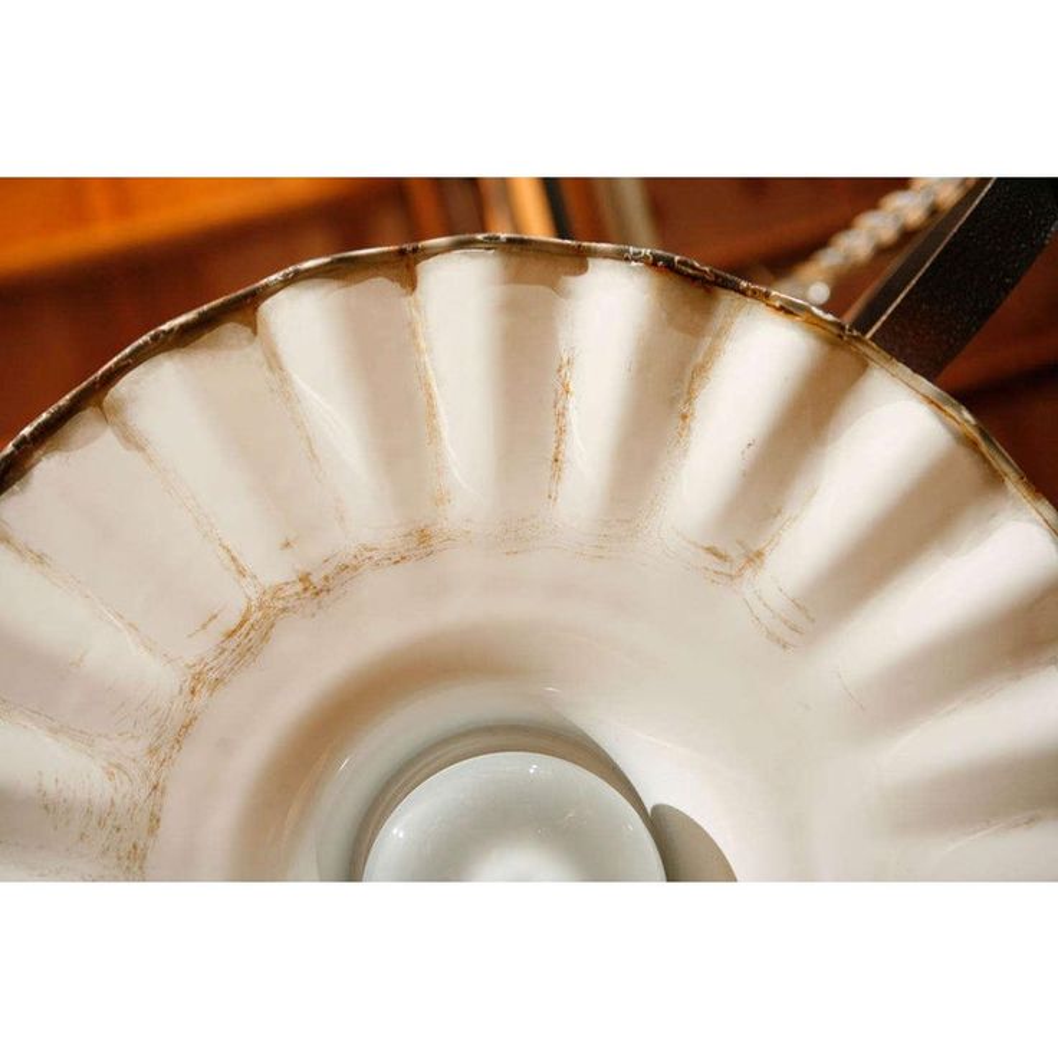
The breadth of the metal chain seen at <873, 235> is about 0.015m.
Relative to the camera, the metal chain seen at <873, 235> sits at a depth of 0.499m.
